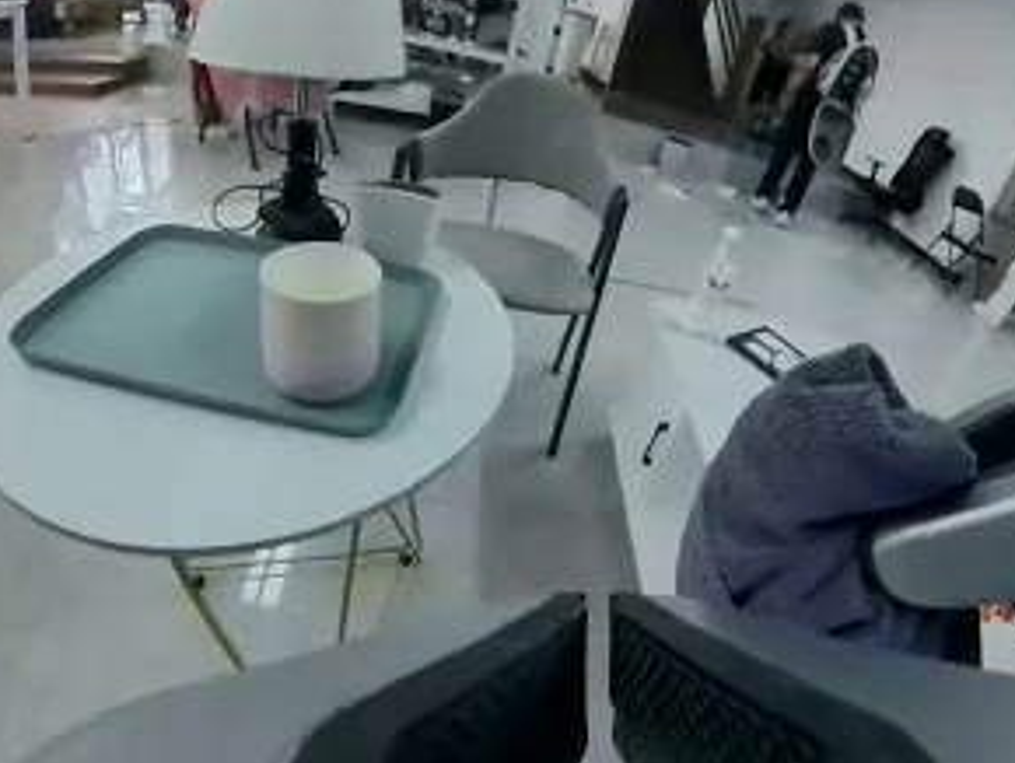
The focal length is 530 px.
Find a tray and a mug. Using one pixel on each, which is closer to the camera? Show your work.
Tray: at (124, 323), depth ≈ 36.3 cm
Mug: at (316, 323), depth ≈ 32.5 cm
Compare the depths: 32.5 < 36.3
Closer to the camera: mug
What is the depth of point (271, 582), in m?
0.820
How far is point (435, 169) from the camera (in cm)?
116.9
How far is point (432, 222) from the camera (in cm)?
52.6
